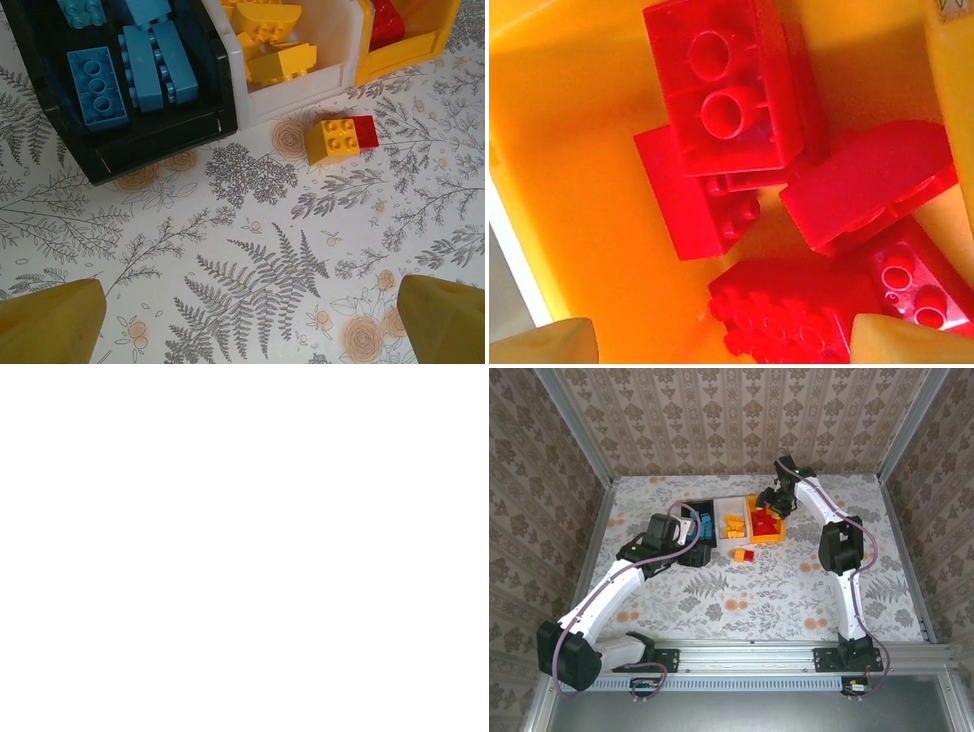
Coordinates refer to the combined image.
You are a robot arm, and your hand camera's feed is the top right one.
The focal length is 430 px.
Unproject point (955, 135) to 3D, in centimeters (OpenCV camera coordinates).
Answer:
(3.6, -0.7, 7.0)

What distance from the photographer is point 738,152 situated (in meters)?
0.115

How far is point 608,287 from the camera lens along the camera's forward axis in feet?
0.436

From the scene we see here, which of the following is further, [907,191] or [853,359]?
[907,191]

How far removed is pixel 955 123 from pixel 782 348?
0.329 ft

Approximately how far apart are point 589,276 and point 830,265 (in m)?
0.077

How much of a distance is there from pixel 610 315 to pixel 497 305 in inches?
4.77

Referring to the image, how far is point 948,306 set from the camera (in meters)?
0.128

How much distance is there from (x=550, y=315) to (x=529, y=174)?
0.042 meters

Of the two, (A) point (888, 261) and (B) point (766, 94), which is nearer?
(B) point (766, 94)

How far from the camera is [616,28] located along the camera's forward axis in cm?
12.7

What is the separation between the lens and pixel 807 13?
0.140m

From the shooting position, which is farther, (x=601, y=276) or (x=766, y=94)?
(x=601, y=276)

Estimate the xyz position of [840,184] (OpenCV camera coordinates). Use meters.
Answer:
(0.030, 0.001, 0.122)

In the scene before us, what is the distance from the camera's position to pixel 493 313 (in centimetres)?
21.6

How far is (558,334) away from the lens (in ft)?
0.265

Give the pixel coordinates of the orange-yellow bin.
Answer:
(969, 93)

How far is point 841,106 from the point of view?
0.145 metres
